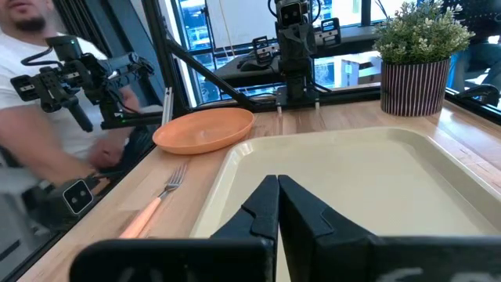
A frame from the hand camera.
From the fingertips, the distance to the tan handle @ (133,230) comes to 31.2 cm.
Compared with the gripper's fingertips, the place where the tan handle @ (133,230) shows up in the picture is lower.
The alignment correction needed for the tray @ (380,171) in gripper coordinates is 18.2 cm to the right and 12.6 cm down.
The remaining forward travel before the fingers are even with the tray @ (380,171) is 25.4 cm.
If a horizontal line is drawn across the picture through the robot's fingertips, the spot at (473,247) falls below it.
